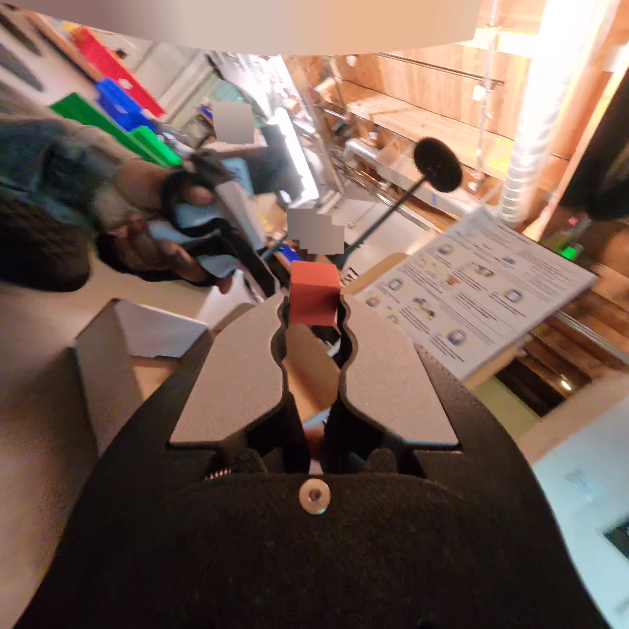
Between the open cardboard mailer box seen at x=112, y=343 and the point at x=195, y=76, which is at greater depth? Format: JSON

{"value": "point at x=195, y=76"}

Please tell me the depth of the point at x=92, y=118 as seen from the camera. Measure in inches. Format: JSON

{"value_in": 15.6}

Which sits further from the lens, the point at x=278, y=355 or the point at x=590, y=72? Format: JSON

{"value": "point at x=590, y=72"}

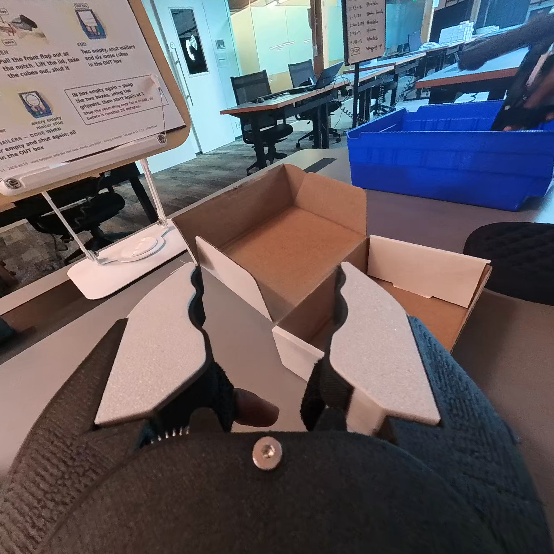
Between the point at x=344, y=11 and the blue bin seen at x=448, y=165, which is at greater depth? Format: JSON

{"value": "point at x=344, y=11"}

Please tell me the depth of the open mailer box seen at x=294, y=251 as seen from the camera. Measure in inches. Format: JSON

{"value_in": 10.1}

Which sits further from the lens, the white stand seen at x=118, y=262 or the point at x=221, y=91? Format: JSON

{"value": "point at x=221, y=91"}

